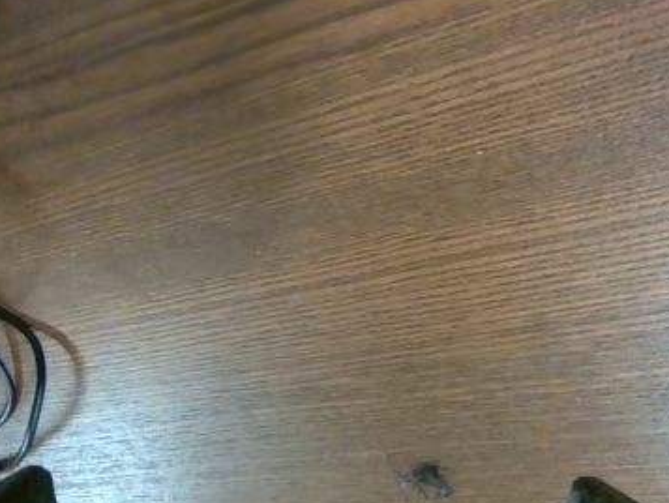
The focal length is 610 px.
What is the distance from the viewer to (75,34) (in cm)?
20.5

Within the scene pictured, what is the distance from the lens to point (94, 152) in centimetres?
21.4

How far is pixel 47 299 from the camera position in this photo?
23.6 centimetres

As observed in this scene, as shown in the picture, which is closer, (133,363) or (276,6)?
(276,6)

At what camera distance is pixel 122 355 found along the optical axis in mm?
232

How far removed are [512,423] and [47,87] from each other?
196 millimetres

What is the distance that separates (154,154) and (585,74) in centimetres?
13.6

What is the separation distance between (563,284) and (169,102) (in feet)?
0.450

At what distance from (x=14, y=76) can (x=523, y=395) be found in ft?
0.678

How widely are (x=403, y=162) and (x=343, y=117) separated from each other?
0.023 metres

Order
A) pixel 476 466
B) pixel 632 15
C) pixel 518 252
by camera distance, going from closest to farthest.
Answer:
pixel 632 15 → pixel 518 252 → pixel 476 466

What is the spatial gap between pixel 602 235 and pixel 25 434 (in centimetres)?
24.0

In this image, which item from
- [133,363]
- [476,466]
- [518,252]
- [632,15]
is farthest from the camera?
[133,363]

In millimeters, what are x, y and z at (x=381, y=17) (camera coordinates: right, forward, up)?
(13, 178, 67)

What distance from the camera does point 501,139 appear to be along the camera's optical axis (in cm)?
17.7

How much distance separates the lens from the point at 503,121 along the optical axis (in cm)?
17.6

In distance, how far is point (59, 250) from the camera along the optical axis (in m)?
0.228

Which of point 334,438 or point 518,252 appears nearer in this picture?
point 518,252

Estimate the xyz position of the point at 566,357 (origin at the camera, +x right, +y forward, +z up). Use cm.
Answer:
(7.1, 18.7, -3.3)

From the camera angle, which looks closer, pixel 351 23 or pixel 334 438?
pixel 351 23

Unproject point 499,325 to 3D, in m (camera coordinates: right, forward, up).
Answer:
(0.051, 0.190, -0.023)

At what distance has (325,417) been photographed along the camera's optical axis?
215 mm

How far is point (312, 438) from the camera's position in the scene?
0.715ft
